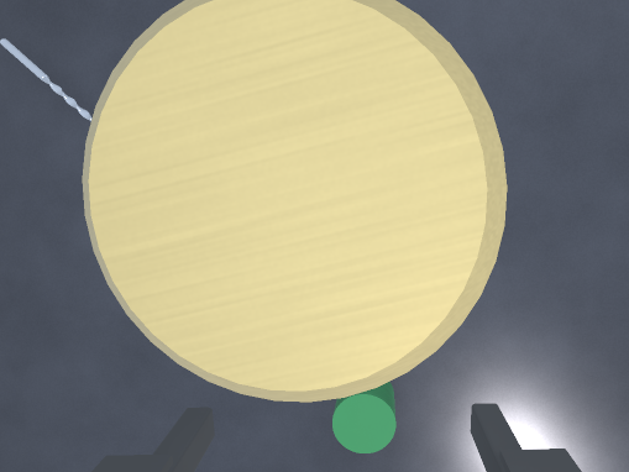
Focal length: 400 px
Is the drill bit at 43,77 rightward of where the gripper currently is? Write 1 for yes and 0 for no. 0
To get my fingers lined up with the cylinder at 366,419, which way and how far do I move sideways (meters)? 0.01 to the right
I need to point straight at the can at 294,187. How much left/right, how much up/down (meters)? 0.00 to the left, 0.09 up
